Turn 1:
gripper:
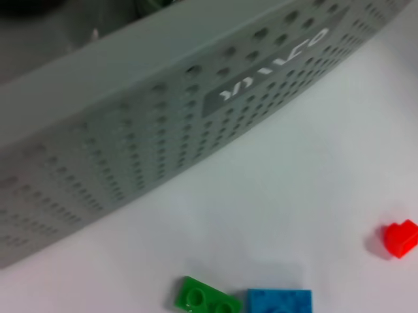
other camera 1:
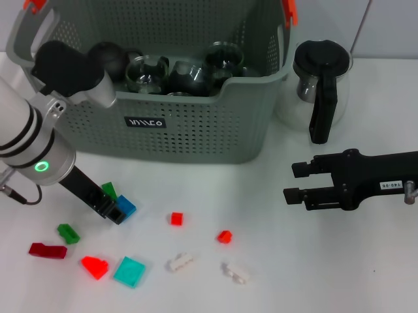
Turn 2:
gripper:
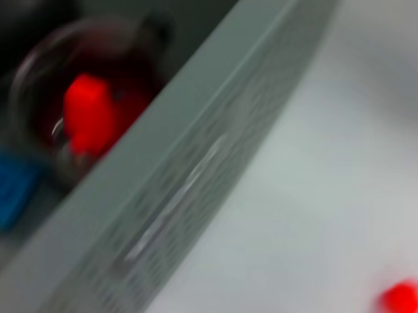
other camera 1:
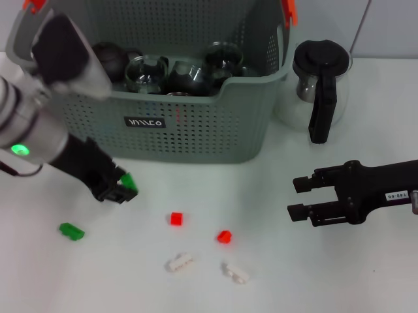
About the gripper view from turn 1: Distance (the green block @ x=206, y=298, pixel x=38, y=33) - 17.6 centimetres
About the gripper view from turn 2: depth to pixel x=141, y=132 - 12.5 centimetres
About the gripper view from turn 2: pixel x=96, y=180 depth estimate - 11.9 centimetres
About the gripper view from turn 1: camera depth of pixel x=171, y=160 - 16.6 centimetres
